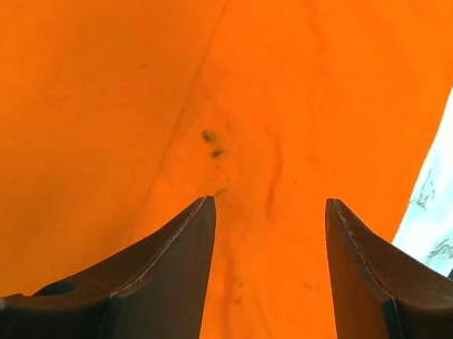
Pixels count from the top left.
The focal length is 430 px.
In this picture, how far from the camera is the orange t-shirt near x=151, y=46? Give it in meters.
0.200 metres

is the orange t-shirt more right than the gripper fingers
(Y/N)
N

